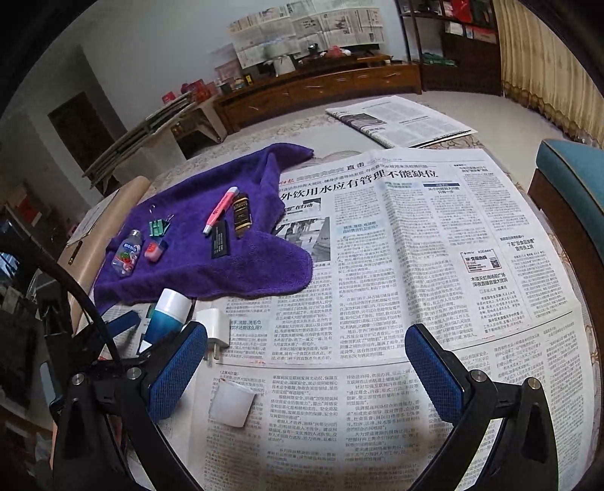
Estimate the distance from the camera to point column 351, row 323. Reply in plain English.

Along the camera's viewing axis, point column 351, row 323 is 17.3 centimetres out.

Point column 302, row 178 closer than point column 120, row 144? Reply YES or NO.

YES.

which one closer to camera, point column 341, row 429 or point column 353, row 148? Reply in plain English.

Of point column 341, row 429 and point column 353, row 148, the one in front from the camera's view is point column 341, row 429.

Could you estimate how far point column 361, row 303 is from the camera? Reply in plain English.

Point column 361, row 303 is at a depth of 18.0 centimetres.

Let me know the depth of point column 302, row 349. Reply in plain English.

The picture puts point column 302, row 349 at a depth of 17.1 centimetres.

